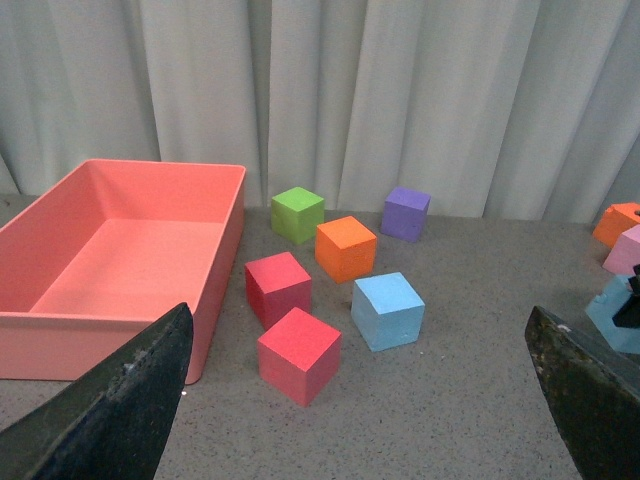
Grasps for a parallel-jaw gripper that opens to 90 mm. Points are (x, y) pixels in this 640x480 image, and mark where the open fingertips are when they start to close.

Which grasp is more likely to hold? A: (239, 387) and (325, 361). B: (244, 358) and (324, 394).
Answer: B

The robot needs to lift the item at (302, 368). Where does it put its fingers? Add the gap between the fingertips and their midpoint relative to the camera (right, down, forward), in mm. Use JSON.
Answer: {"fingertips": [[252, 366], [342, 366]], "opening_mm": 89, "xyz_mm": [-21, 119, 393]}

